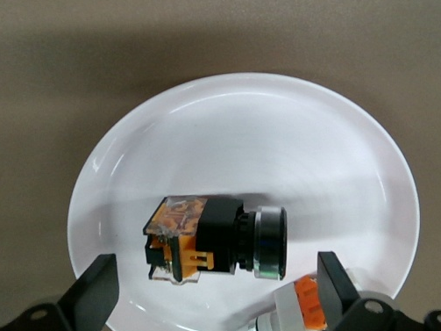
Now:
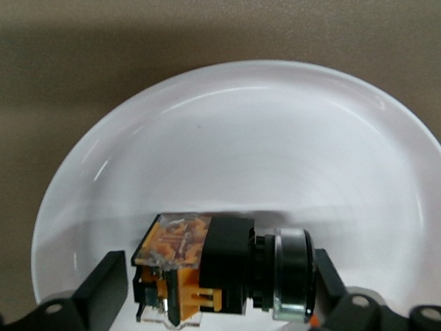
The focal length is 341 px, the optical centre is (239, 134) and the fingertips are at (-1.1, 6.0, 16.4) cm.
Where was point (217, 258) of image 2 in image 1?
[209, 228]
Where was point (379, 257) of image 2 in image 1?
[350, 230]
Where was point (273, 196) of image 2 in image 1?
[258, 181]
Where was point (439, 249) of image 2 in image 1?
[400, 224]
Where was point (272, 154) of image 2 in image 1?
[256, 146]
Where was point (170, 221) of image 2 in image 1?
[175, 202]
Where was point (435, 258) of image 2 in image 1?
[397, 232]
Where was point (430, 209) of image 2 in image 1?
[392, 192]
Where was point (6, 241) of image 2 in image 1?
[46, 218]
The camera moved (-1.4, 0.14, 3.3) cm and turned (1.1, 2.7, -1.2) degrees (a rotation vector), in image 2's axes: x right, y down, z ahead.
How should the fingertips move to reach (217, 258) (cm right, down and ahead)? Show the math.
Match in image 1: (209, 228)
Lens distortion: small
Corrected for the turn = (209, 228) rotated by (-1.1, -2.7, 1.2) degrees = (190, 235)
Parallax in x = 190 - 217 = -27 px
Pixels from centre = 190 - 239 = -49 px
Depth = (focal length * move right - pixels from centre * move ahead) / parallax = (341 * (-1.4) - (-49) * 3.3) / (-27) = (-477.4 - (-161.7)) / (-27) = -315.7 / (-27) = 11.7 cm
Right of the camera = (x - centre x) * depth / focal length = (217 - 239) * 11.7 / 341 = -0.8 cm
Down from the camera = (y - centre y) * depth / focal length = (258 - 134) * 11.7 / 341 = 4.3 cm
From the fingertips = (right, down, depth) - fingertips = (-0.8, 4.3, 11.7) - (-1.1, 6.0, 16.4) = (0.3, -1.7, -4.7) cm
Is that point where the fingertips would close? no
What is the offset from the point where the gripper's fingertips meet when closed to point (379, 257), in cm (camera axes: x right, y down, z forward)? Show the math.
Match in image 1: (350, 230)
Lens distortion: small
Corrected for the turn = (350, 230) rotated by (-1.1, -2.7, 1.2) degrees = (331, 238)
Parallax in x = 331 - 379 = -48 px
Pixels from centre = 331 - 239 = 92 px
Depth = (focal length * move right - pixels from centre * move ahead) / parallax = (341 * (-1.4) - 92 * 3.3) / (-48) = (-477.4 - 303.6) / (-48) = -781 / (-48) = 16.3 cm
Right of the camera = (x - centre x) * depth / focal length = (379 - 239) * 16.3 / 341 = 6.7 cm
Down from the camera = (y - centre y) * depth / focal length = (257 - 134) * 16.3 / 341 = 5.9 cm
From the fingertips = (right, down, depth) - fingertips = (6.7, 5.9, 16.3) - (-1.1, 6.0, 16.4) = (7.8, -0.1, -0.1) cm
Is that point where the fingertips would close? no
